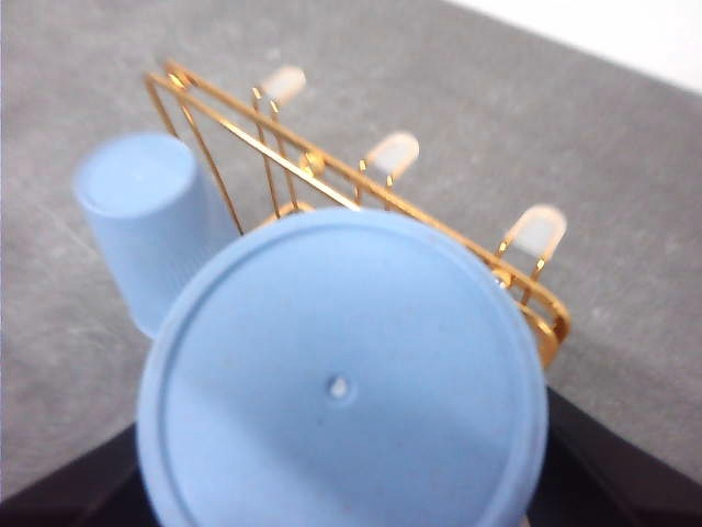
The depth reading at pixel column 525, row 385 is 3 inches.
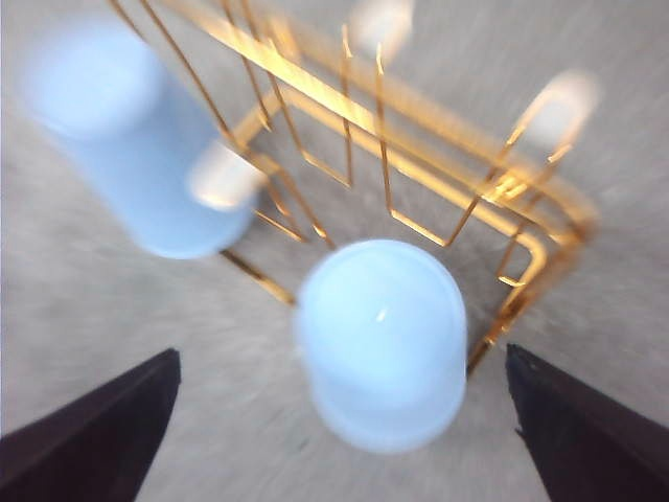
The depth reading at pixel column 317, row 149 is 14 inches.
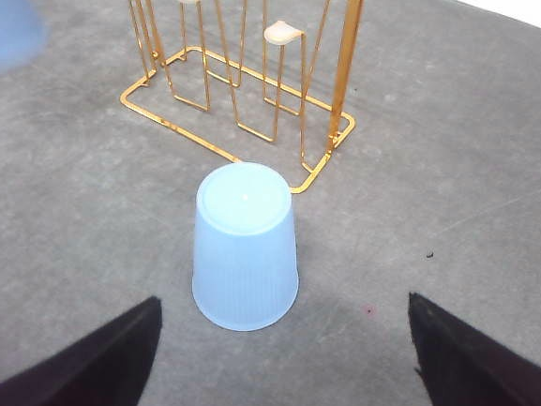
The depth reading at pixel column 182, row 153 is 16 inches.
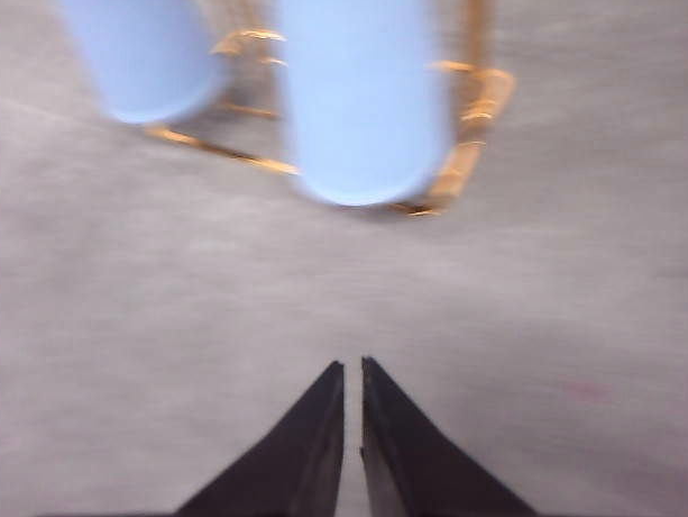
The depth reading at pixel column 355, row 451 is 9 inches.
